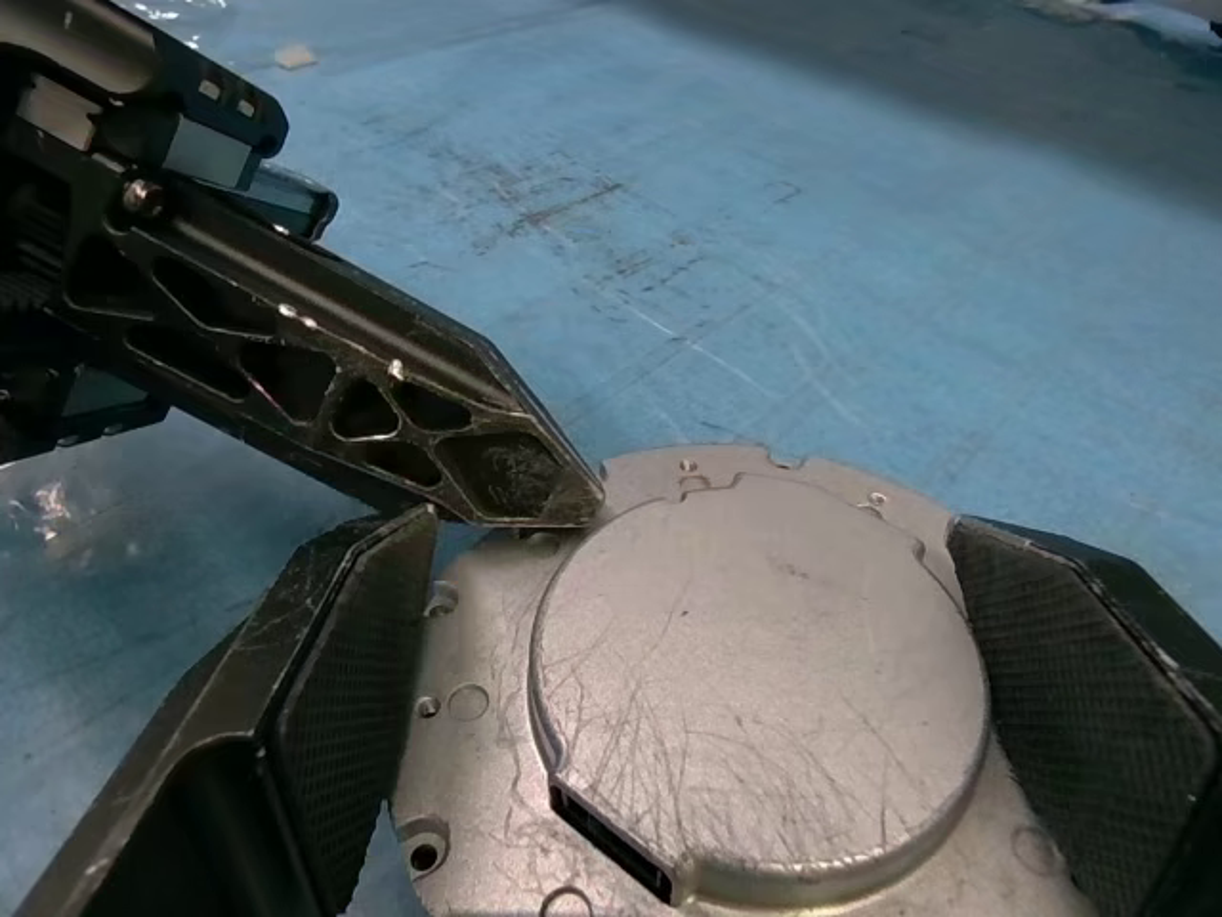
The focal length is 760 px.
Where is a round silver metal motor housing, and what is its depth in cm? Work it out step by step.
Location: (707, 702)
Edge pixels: (419, 680), (986, 682)
Apparent size = √((986 - 419)² + (682 - 680)²) = 567 px
True size ≈ 6.5 cm
Depth = focal length · true size / apparent size = 760 · 6.5 / 567 = 8.7 cm
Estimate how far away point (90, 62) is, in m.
0.085
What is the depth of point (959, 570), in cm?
9.4
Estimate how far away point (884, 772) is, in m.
0.075
